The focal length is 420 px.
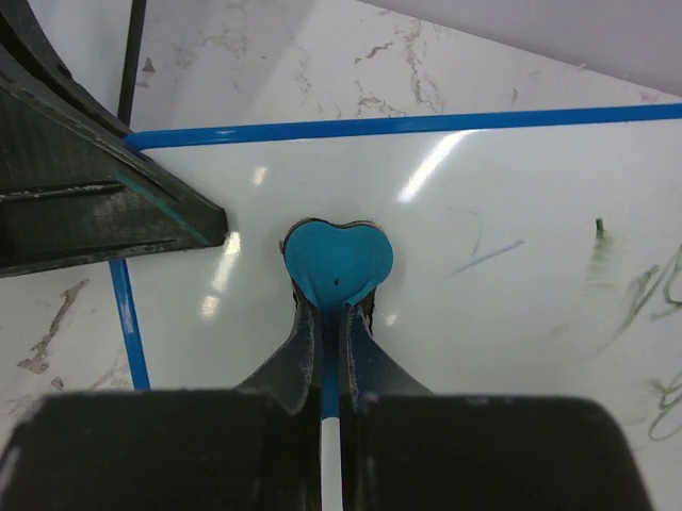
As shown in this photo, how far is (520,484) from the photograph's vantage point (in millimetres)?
30

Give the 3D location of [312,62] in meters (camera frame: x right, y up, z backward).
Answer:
(-0.023, 0.170, -0.363)

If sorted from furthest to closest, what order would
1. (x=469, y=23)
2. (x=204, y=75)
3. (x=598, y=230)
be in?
(x=469, y=23), (x=204, y=75), (x=598, y=230)

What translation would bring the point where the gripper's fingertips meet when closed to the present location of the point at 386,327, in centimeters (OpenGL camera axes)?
(2.1, -0.8, -2.0)

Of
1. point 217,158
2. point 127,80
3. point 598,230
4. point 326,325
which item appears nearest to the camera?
point 326,325

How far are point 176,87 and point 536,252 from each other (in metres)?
0.311

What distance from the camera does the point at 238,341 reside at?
0.163m

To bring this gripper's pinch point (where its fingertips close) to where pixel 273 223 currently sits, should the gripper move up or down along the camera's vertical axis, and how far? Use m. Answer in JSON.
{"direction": "up", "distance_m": 0.033}

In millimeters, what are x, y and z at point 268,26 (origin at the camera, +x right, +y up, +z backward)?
(-65, 211, -378)

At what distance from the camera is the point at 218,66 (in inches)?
14.02

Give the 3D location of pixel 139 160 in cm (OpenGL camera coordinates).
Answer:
(-6.4, 3.1, -13.3)

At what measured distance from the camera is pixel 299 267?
0.458ft

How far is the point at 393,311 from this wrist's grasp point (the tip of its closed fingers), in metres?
0.031

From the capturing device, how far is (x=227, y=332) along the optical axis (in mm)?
162

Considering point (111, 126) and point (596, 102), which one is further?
point (596, 102)

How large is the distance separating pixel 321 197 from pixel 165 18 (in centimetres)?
33.3

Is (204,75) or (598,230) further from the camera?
(204,75)

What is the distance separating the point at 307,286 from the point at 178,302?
0.182ft

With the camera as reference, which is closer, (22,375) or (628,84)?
(22,375)

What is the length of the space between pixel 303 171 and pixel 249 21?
302mm

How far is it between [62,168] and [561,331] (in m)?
0.198

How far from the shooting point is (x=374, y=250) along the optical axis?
14.2 cm

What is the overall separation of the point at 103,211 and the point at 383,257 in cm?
9.4

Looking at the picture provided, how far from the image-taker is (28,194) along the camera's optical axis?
13.0cm

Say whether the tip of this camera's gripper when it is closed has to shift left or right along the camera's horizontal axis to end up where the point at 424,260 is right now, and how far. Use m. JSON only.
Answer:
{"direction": "right", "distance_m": 0.036}

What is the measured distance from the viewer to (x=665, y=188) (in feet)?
0.554

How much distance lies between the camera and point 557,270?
0.171m
